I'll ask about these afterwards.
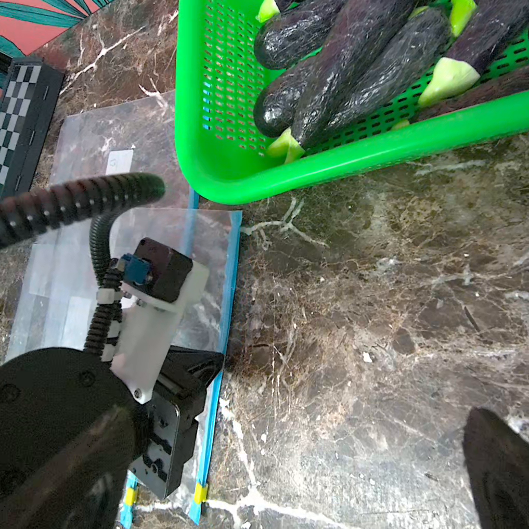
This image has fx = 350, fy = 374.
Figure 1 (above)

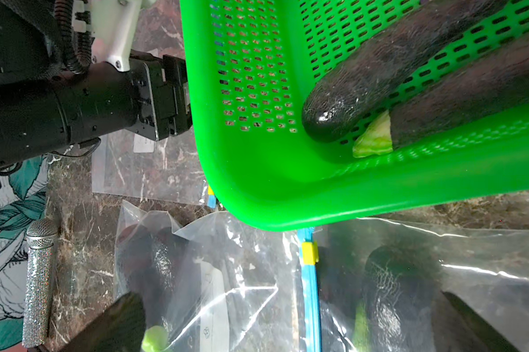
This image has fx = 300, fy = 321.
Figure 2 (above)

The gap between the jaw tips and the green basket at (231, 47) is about 7.1 inches.
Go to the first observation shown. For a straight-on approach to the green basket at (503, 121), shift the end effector 3.8 inches right and 2.2 inches up.
